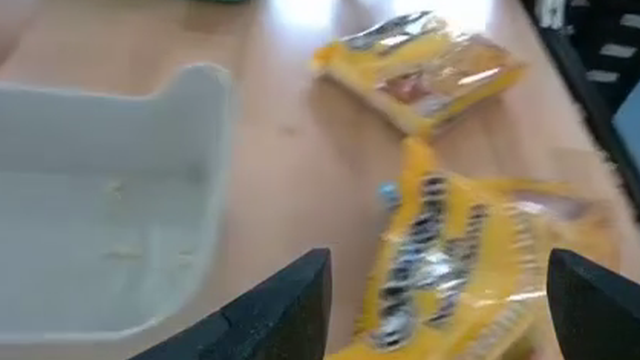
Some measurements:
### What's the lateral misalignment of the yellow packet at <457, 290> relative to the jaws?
1.6cm to the right

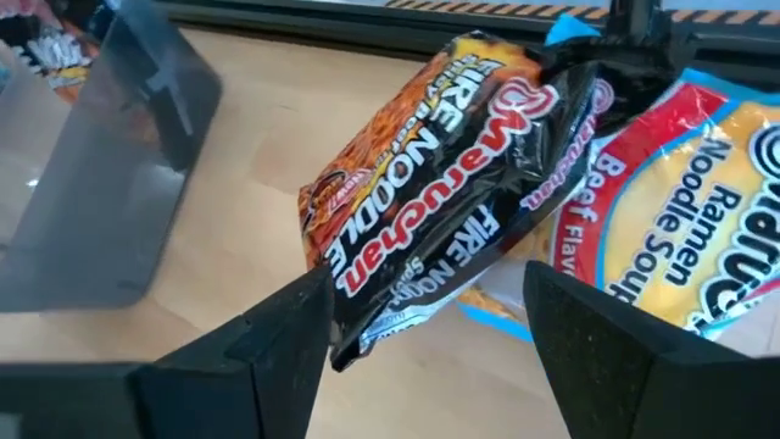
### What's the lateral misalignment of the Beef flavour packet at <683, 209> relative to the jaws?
8.5cm to the right

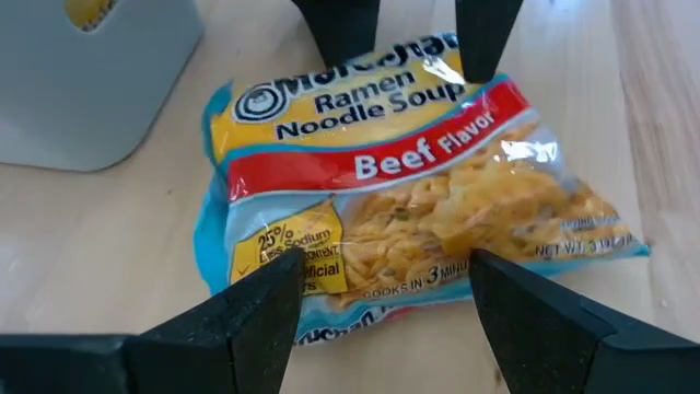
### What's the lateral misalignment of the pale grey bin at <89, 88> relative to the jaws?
12.2cm to the left

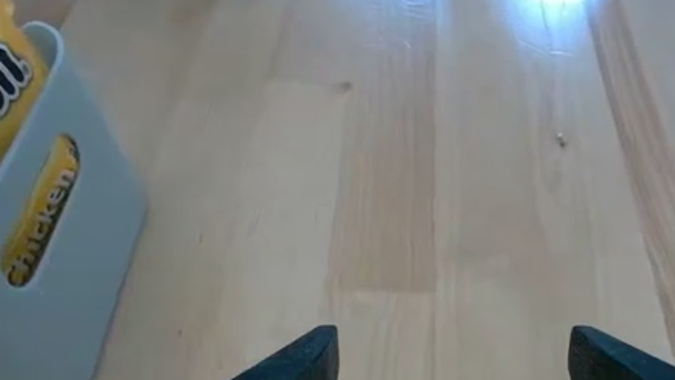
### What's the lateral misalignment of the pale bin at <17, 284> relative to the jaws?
13.0cm to the left

